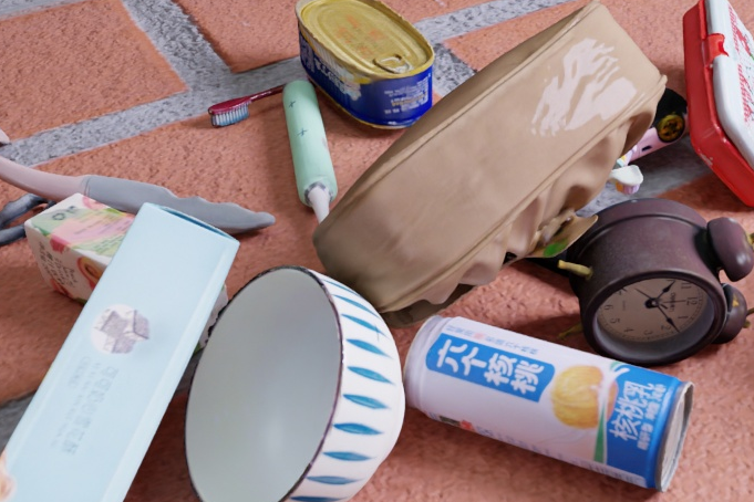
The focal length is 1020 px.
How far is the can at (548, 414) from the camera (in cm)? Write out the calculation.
Edges: (405, 357), (684, 441)
Real size ≈ 14.2 cm
Size in the image = sqrt((684 - 405)^2 + (441 - 357)^2) = 291 px
Distance from the camera = focal length * real size / size in the image = 1020 * 14.2 / 291 = 49.8 cm
